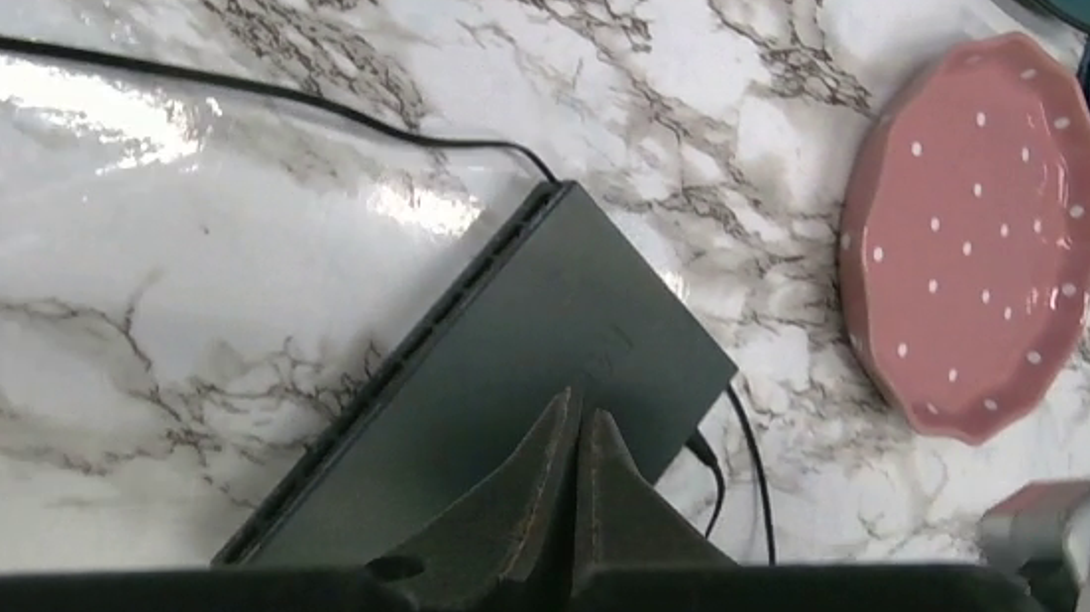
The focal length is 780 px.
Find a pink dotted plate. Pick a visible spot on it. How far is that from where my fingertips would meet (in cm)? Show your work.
Where the fingertips would meet: at (582, 426), depth ≈ 14.9 cm
Pink dotted plate: at (974, 204), depth ≈ 38.0 cm
Ahead = object depth - fingertip depth = 38.0 - 14.9 = 23.1 cm
Right of the fingertips ≈ 18.3 cm
Down from the fingertips ≈ -7.9 cm
Total distance = √(ahead² + right² + down²) = √(23.1² + 18.3² + (-7.9)²) = 30.5 cm
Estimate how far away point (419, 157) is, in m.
0.242
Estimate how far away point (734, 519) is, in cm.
33.8
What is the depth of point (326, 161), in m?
0.228
